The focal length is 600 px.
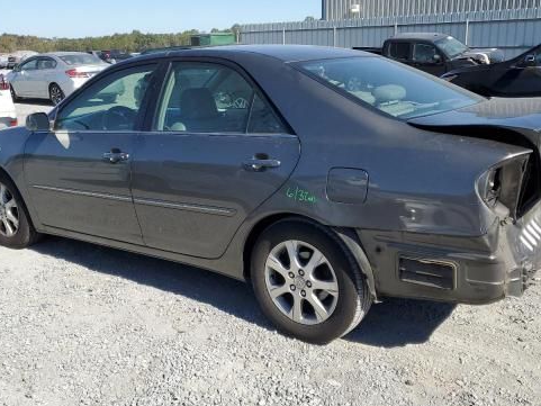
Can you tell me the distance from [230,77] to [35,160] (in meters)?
1.88

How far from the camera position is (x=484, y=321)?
3.55 meters

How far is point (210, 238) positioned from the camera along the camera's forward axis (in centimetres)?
365

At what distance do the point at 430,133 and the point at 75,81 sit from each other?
14467mm

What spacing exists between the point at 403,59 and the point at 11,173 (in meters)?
10.7

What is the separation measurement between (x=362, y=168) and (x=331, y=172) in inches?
6.7

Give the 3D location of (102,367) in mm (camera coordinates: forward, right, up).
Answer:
(3241, -892, -873)

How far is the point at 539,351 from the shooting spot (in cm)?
319

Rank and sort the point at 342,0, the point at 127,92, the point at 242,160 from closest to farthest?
1. the point at 242,160
2. the point at 127,92
3. the point at 342,0

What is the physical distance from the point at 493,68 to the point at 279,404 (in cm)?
697

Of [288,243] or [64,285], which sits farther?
[64,285]

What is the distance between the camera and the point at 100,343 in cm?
349

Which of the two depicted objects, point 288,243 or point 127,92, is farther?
point 127,92

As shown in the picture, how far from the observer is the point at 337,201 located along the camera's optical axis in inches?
120

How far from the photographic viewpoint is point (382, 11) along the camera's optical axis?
29.8 meters

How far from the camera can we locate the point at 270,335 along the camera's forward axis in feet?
11.5

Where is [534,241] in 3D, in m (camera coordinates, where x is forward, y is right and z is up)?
(3.11, 1.36, -0.20)

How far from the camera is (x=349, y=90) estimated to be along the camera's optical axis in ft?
10.8

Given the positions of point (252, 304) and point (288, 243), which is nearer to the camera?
point (288, 243)

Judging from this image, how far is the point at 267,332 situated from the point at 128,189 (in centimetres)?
131

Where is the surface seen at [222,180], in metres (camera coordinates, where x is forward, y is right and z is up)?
(3.47, -0.28, 0.13)

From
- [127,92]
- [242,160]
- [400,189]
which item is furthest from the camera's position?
[127,92]

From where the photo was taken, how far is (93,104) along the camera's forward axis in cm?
442
